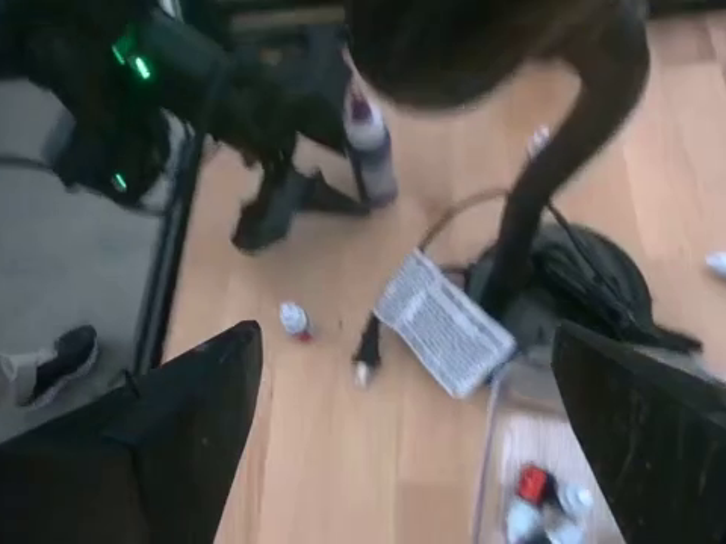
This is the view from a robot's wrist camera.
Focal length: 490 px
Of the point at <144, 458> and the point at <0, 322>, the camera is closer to the point at <144, 458>.
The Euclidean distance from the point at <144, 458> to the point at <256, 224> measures 27.1 cm.
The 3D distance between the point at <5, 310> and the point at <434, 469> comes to 166.9 cm.
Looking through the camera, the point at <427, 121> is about 45.3 cm away.
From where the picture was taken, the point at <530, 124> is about 43.5 cm away.
